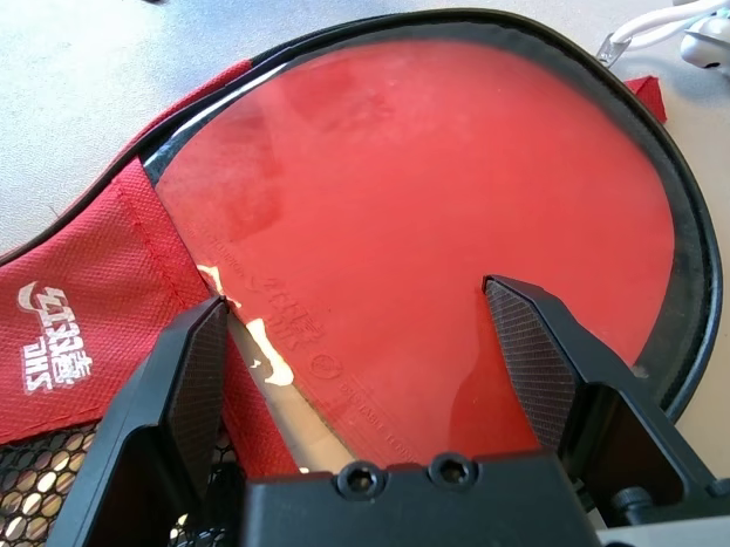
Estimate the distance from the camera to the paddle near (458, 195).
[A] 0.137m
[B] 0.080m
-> A
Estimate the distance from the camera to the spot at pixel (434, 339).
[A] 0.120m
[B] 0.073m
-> A
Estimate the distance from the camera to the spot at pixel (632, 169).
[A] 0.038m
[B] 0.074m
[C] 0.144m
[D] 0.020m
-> C
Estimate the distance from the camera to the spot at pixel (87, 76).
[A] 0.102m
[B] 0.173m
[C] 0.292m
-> B
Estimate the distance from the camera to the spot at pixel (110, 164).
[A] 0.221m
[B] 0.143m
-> B
